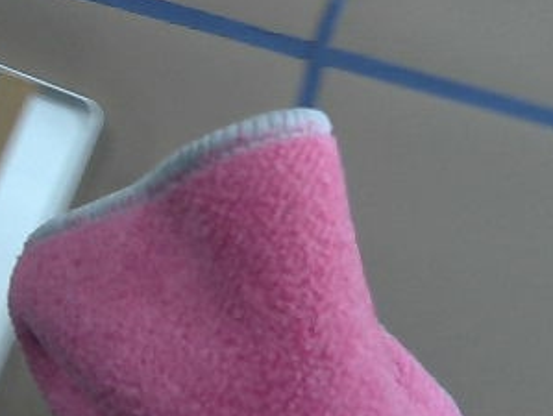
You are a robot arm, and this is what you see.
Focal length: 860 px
camera to the spot at pixel (69,63) distance pls Answer: About 39.7 cm from the camera.
Is the spot at pixel (348,156) set back farther from the camera than the spot at pixel (67,355)? Return a boolean. Answer: True
Give the depth of the spot at pixel (302,21) relative to the camera. Answer: About 41.4 cm.
Along the viewing direction, how far away is the spot at pixel (433,315)? Answer: Maybe 43.9 cm.
In this picture, how far from the camera is the spot at pixel (455,180)? Answer: Maybe 43.5 cm.
